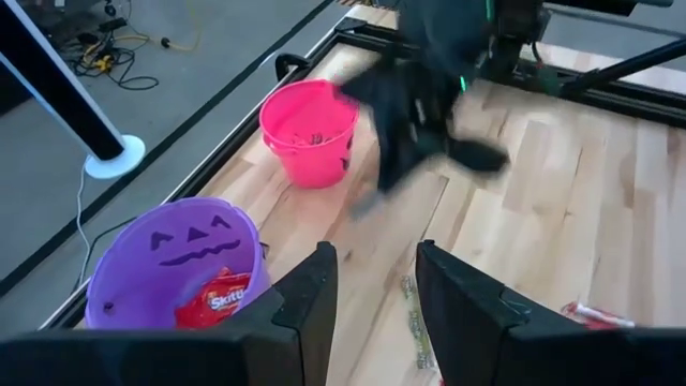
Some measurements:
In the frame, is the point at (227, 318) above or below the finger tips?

In the frame, the point at (227, 318) is below the finger tips.

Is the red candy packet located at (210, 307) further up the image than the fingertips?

No.

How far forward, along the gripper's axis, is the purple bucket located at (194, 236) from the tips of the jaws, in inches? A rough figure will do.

Approx. 12 in.

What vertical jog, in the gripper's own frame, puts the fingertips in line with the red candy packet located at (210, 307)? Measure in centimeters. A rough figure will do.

Move 22 cm down.

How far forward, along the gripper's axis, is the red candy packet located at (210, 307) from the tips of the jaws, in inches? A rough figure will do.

Approx. 10 in.

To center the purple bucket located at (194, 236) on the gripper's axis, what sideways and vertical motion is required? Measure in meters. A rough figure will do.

Shift 0.20 m to the left and 0.14 m down.

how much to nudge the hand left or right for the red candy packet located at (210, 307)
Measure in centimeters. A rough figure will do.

Looks like 18 cm to the left.

